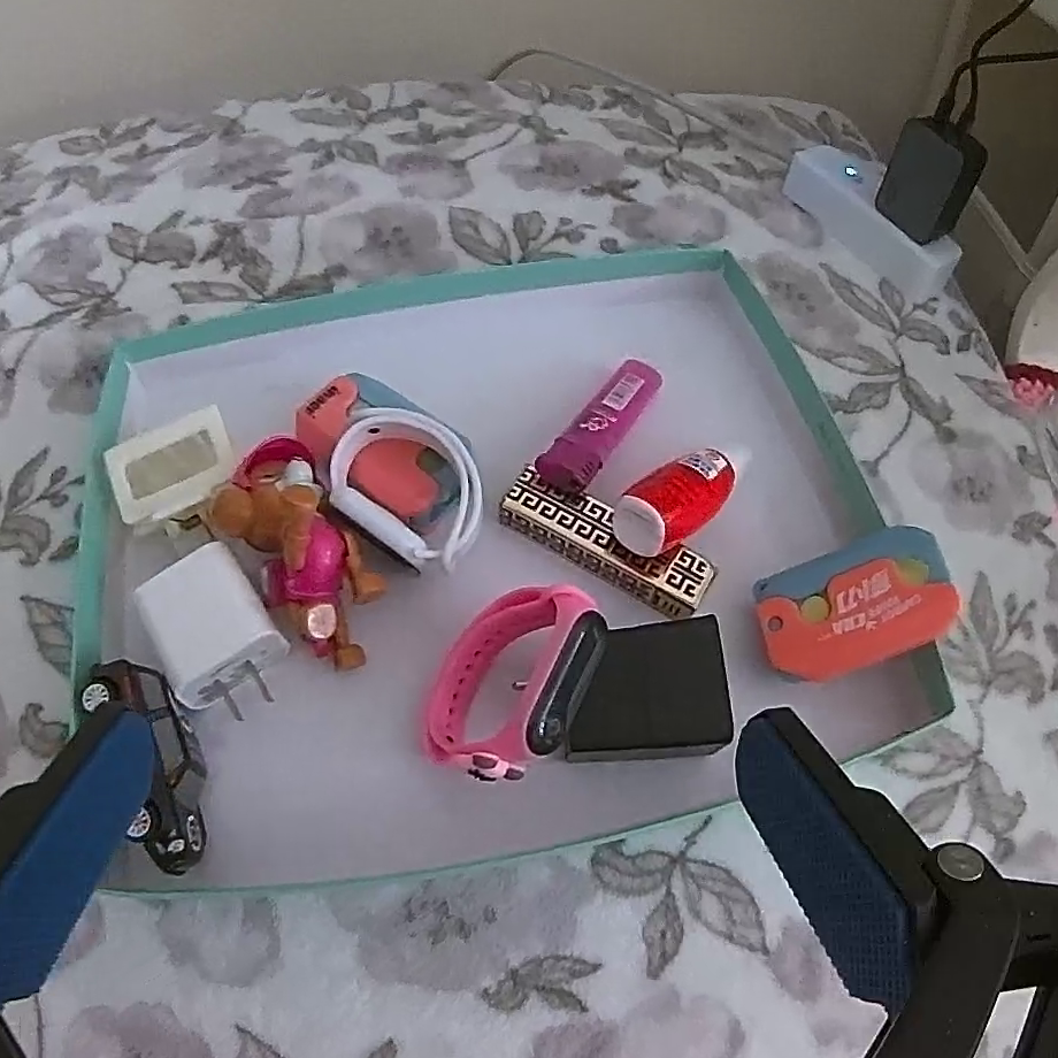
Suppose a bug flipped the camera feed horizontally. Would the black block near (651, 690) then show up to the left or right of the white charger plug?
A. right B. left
B.
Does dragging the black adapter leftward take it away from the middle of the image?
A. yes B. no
B.
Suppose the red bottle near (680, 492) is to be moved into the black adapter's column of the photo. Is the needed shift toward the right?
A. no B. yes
B.
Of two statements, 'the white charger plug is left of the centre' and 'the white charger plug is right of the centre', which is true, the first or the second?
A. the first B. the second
A.
